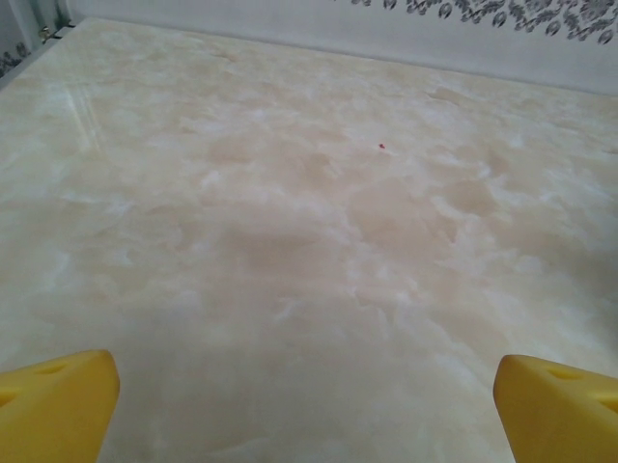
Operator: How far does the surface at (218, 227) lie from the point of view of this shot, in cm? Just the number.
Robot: 22.1
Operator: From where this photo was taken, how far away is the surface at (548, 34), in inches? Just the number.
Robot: 16.0
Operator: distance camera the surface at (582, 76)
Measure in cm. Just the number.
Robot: 43.7
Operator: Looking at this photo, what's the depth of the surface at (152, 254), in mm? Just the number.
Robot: 203
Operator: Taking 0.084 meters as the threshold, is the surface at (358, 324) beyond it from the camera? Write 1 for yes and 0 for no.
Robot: 1
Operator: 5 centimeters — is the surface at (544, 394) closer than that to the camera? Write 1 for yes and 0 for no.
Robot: 0
